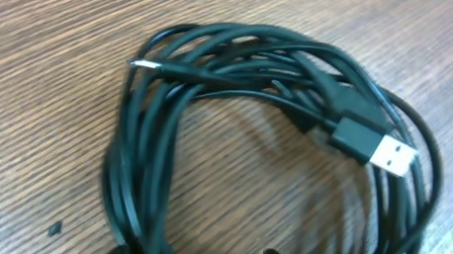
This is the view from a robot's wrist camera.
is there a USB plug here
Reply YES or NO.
YES
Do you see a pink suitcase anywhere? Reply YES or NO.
NO
